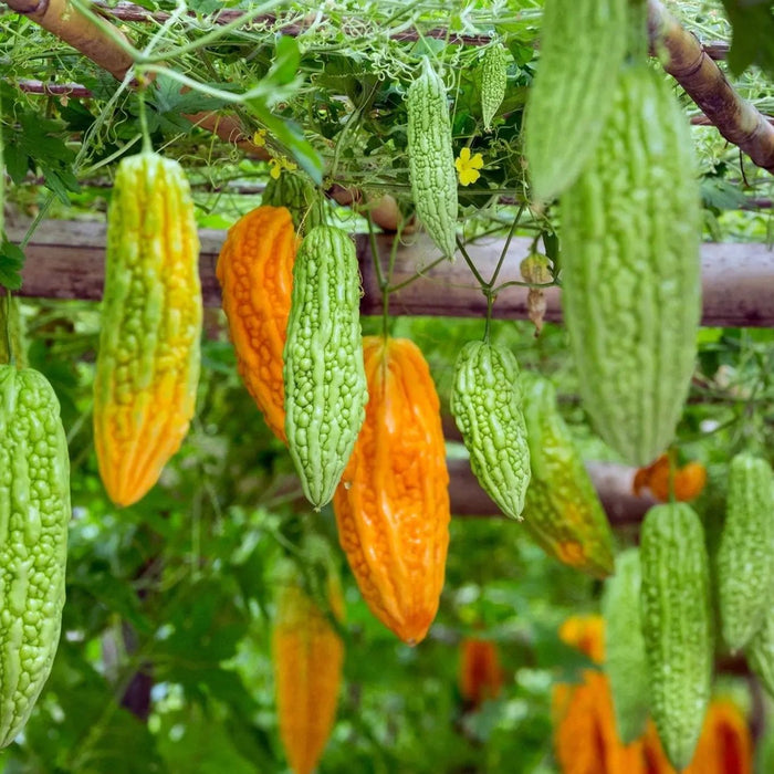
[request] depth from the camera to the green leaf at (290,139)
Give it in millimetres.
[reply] 898 millimetres
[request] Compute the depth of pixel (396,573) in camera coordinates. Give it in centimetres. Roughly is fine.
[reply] 122 centimetres
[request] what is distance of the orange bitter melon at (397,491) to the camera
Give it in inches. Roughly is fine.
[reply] 49 inches
